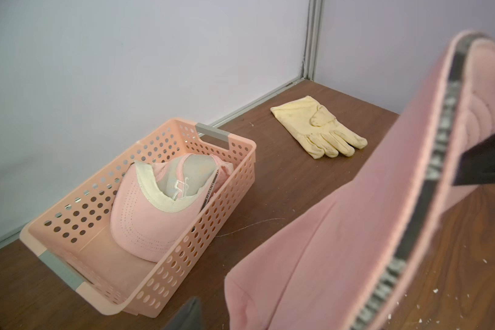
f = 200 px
fingertip plane to the basket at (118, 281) ... 149 millimetres
the basket left or right of hand ... Left
